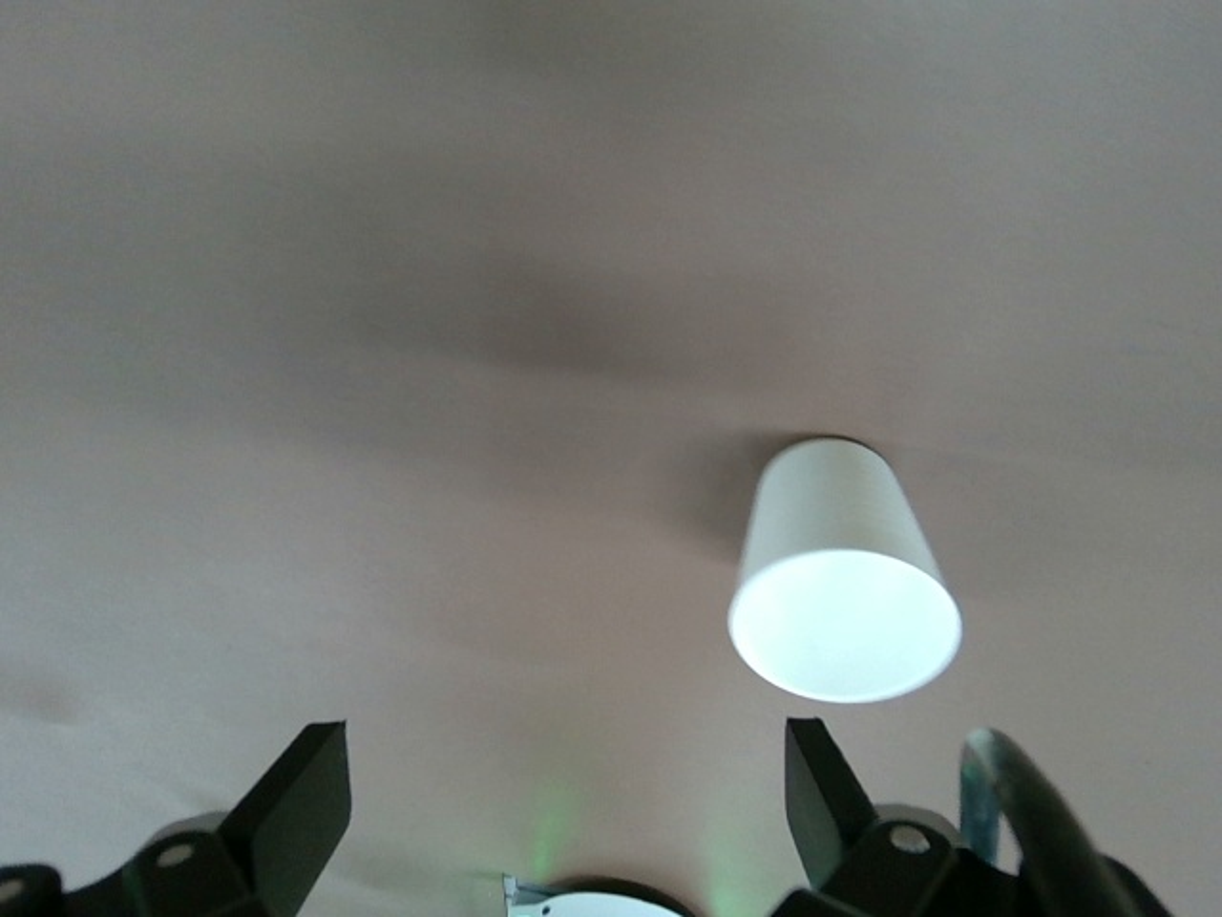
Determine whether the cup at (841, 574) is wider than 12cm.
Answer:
no
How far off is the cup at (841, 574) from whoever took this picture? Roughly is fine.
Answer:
~24cm
